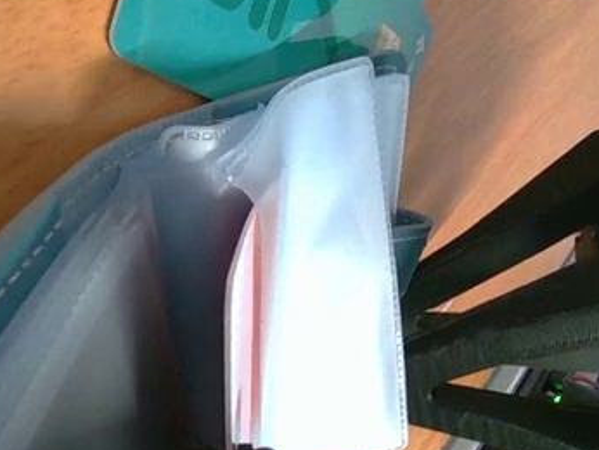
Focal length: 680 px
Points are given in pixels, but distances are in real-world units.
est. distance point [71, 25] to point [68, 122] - 13 millimetres.
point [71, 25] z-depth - 86 millimetres.
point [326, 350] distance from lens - 144 millimetres.
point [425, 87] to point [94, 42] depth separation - 92 millimetres.
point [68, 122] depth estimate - 90 millimetres.
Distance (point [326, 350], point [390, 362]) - 17 millimetres.
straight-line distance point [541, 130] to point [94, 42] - 232 millimetres.
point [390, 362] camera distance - 152 millimetres.
